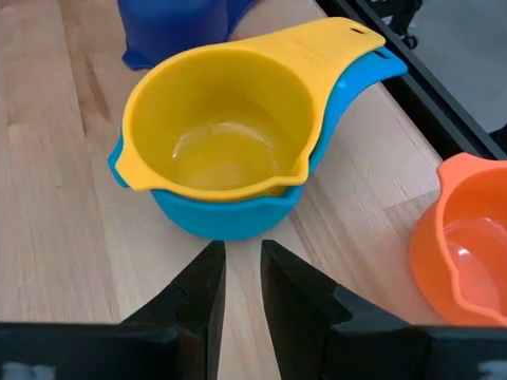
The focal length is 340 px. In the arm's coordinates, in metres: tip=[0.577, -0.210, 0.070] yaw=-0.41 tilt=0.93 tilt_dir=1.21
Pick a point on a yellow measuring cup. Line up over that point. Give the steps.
Yellow measuring cup: pixel (222, 126)
Spot straight below the gripper: (239, 303)
Error right in the image: about -0.005 m
Error up in the image: about 0.088 m
Image right, in the arm's axes = (cos(yaw), sin(yaw)) = (cos(-0.41), sin(-0.41)) = (0.917, -0.399)
Image up, in the arm's axes = (-sin(yaw), cos(yaw)) = (0.399, 0.917)
Move = error right * image right + error up * image up = -0.005 * (0.917, -0.399) + 0.088 * (0.399, 0.917) = (0.031, 0.083) m
Target = tip + move = (0.577, -0.210) + (0.031, 0.083) = (0.608, -0.127) m
Distance to move = sqrt(0.031^2 + 0.083^2) = 0.089 m
Lined up already (within 0.02 m)? 0.089 >= 0.02, so no
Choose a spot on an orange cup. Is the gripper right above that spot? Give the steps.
Orange cup: pixel (487, 243)
Spot straight below the gripper: (239, 303)
Error right in the image: about 0.116 m
Error up in the image: about 0.022 m
Image right, in the arm's axes = (cos(yaw), sin(yaw)) = (cos(-0.41), sin(-0.41)) = (0.917, -0.399)
Image up, in the arm's axes = (-sin(yaw), cos(yaw)) = (0.399, 0.917)
Move = error right * image right + error up * image up = 0.116 * (0.917, -0.399) + 0.022 * (0.399, 0.917) = (0.115, -0.026) m
Target = tip + move = (0.577, -0.210) + (0.115, -0.026) = (0.692, -0.236) m
Distance to move = sqrt(0.115^2 + (-0.026)^2) = 0.118 m
Lined up (within 0.02 m)? 0.118 >= 0.02, so no
